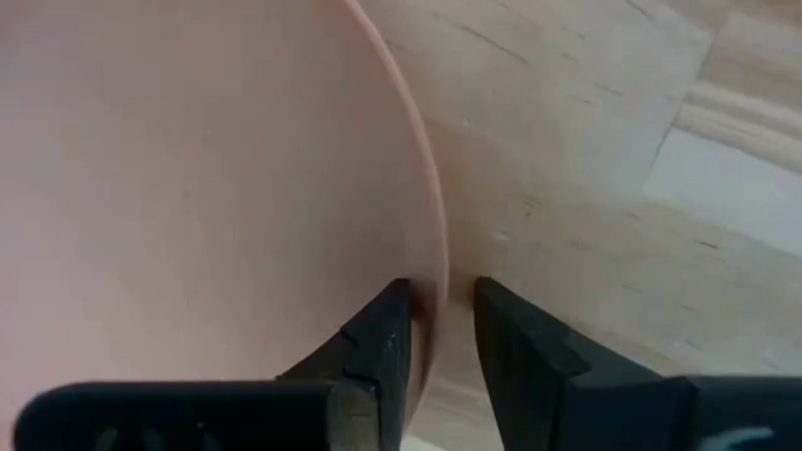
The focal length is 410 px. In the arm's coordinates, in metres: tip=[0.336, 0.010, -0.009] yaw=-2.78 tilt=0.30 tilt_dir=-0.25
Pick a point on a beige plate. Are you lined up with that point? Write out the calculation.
Beige plate: at (221, 194)
Spot straight below the gripper: (448, 294)
Offset right in the picture ≈ -0.066 m
Offset up in the picture ≈ 0.025 m
Picture right, in the arm's axes = (cos(yaw), sin(yaw)) = (cos(-2.78), sin(-2.78)) = (-0.935, -0.354)
Picture up, in the arm's axes = (-sin(yaw), cos(yaw)) = (0.354, -0.935)
Move = offset right * picture right + offset up * picture up = -0.066 * (-0.935, -0.354) + 0.025 * (0.354, -0.935) = (0.071, 0.000) m
New position = tip + move = (0.336, 0.010) + (0.071, 0.000) = (0.407, 0.010) m
Length of the move = sqrt(0.071^2 + 0.000^2) = 0.071 m
Lined up (within 0.02 m)? 0.071 >= 0.02, so no
